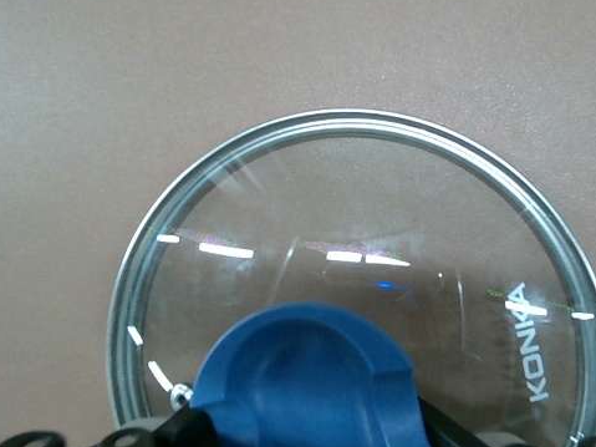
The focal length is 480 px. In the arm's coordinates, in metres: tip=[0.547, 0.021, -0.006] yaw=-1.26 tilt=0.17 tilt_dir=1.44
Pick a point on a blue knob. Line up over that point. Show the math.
Blue knob: at (306, 404)
Where the gripper would land: (319, 389)
Error right in the image ≈ 0.008 m, after correcting for the viewing angle (in raw pixels, the point is left of the landing spot)
Error up in the image ≈ 0.014 m, after correcting for the viewing angle (in raw pixels, the point is below the landing spot)
Image right, in the arm's axes = (cos(yaw), sin(yaw)) = (cos(-1.26), sin(-1.26)) = (0.306, -0.952)
Image up, in the arm's axes = (-sin(yaw), cos(yaw)) = (0.952, 0.306)
Move = error right × image right + error up × image up = 0.008 × (0.306, -0.952) + 0.014 × (0.952, 0.306) = (0.016, -0.003) m
Target = tip + move = (0.547, 0.021) + (0.016, -0.003) = (0.563, 0.018) m
Length of the move = √(0.016² + (-0.003)²) = 0.016 m
Lined up already (within 0.02 m)? 0.016 < 0.02, so yes
